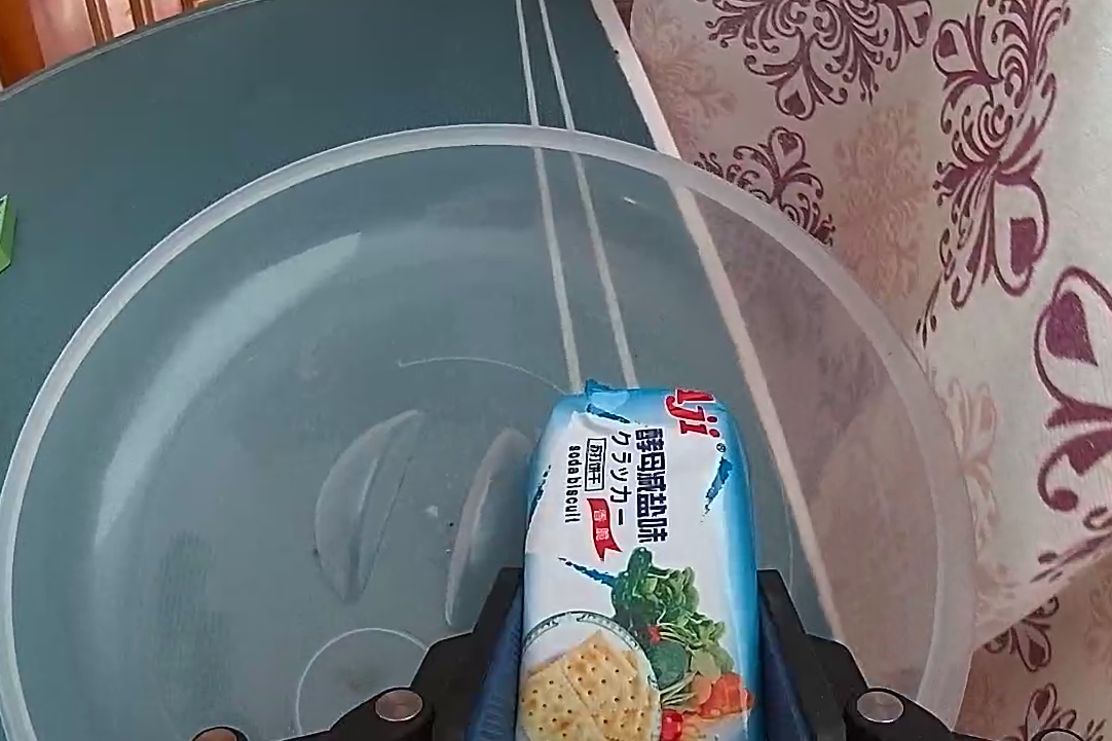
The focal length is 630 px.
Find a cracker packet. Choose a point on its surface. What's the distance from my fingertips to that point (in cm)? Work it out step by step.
Where the fingertips would meet: pixel (643, 593), depth ≈ 12.9 cm
Cracker packet: pixel (637, 718), depth ≈ 9.4 cm
Forward = object depth - fingertip depth = 9.4 - 12.9 = -3.5 cm
Right of the fingertips ≈ -0.1 cm
Down from the fingertips ≈ 1.2 cm
Distance = √(forward² + right² + down²) = √((-3.5)² + (-0.1)² + 1.2²) = 3.7 cm
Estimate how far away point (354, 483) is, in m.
0.145
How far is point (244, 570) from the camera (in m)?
0.129
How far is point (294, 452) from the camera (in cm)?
14.9
